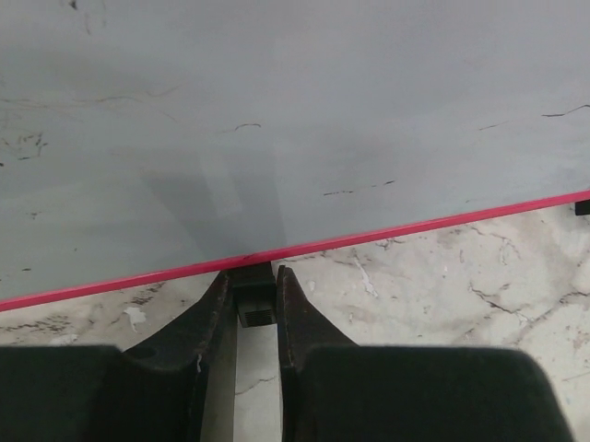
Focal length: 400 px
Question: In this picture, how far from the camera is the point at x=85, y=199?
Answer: 12.5 cm

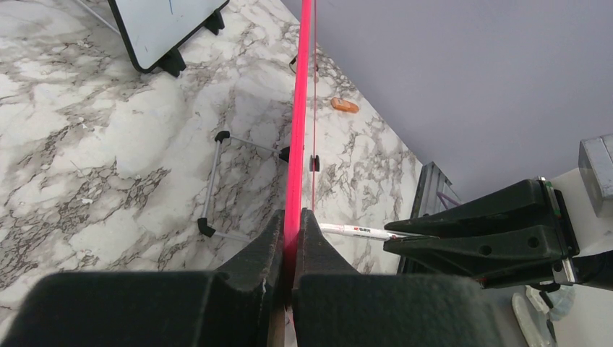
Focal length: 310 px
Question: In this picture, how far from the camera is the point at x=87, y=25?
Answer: 38.8 cm

